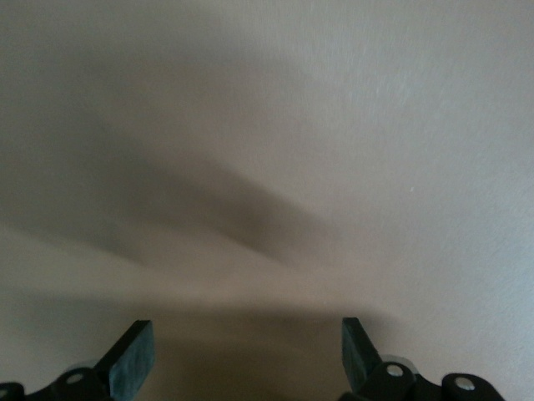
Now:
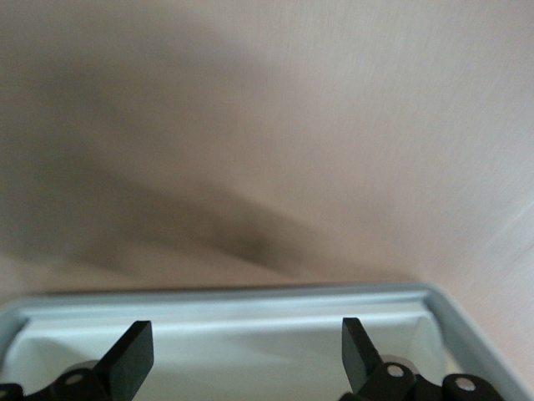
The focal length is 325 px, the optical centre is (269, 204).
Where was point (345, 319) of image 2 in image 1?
on the gripper
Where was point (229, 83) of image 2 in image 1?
[248, 306]
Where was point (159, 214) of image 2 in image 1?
[192, 372]
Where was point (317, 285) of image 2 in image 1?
out of view
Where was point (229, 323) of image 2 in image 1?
out of view
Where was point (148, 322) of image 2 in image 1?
on the gripper
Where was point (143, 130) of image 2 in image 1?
[188, 327]
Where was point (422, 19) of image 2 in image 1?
[377, 278]
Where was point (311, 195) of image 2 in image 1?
[301, 365]
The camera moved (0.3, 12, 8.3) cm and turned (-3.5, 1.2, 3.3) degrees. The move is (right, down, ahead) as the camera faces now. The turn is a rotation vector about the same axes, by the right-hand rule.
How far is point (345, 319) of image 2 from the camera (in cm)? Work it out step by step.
Same point in image 1: it moves with the camera, so can't triangulate
Estimated depth ≈ 14.5 cm
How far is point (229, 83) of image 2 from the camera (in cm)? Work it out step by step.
Same point in image 1: (248, 306)
Lens distortion: small
Corrected for the turn = (248, 306) rotated by (3.5, -1.2, -3.3) degrees = (247, 286)
Shift in y = 286 - 83 = 203 px
Pixels from centre = 286 - 204 = 82 px
Depth = (focal length · move down - pixels from centre · move ahead) / shift = (325 · 12 - 82 · 8.3) / 203 = (3900 - 680.6) / 203 = 3219.4 / 203 = 15.9 cm
